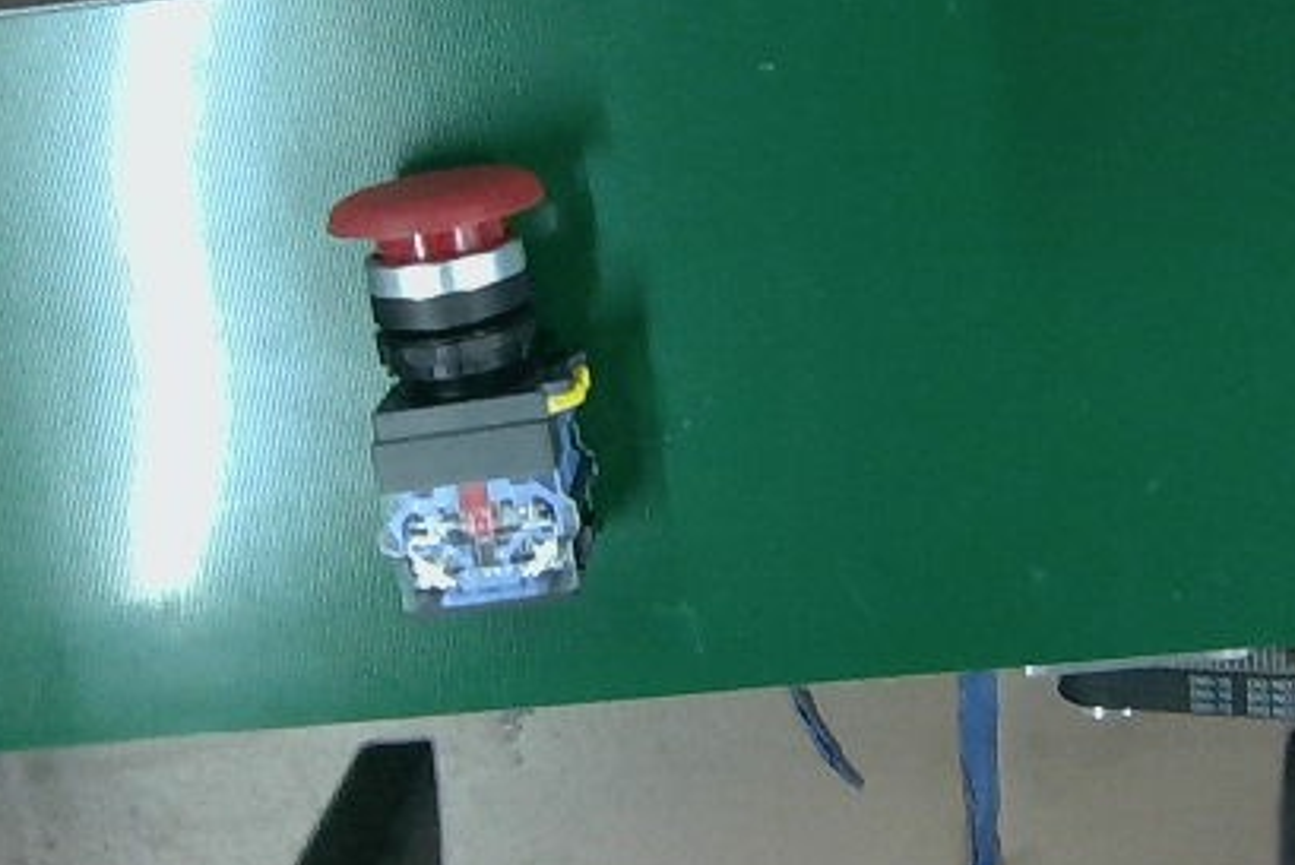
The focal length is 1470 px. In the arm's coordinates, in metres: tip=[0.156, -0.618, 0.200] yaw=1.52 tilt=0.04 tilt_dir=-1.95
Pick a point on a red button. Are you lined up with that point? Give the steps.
Red button: pixel (425, 217)
Where the gripper would land: (829, 470)
Offset right in the image ≈ -0.069 m
Offset up in the image ≈ 0.055 m
Image right, in the arm's axes = (cos(yaw), sin(yaw)) = (cos(1.52), sin(1.52)) = (0.051, 0.999)
Image up, in the arm's axes = (-sin(yaw), cos(yaw)) = (-0.999, 0.051)
Move = offset right × image right + offset up × image up = -0.069 × (0.051, 0.999) + 0.055 × (-0.999, 0.051) = (-0.058, -0.066) m
Target = tip + move = (0.156, -0.618) + (-0.058, -0.066) = (0.098, -0.684) m
Distance to move = √((-0.058)² + (-0.066)²) = 0.088 m
Lined up (within 0.02 m)? 0.088 ≥ 0.02, so no
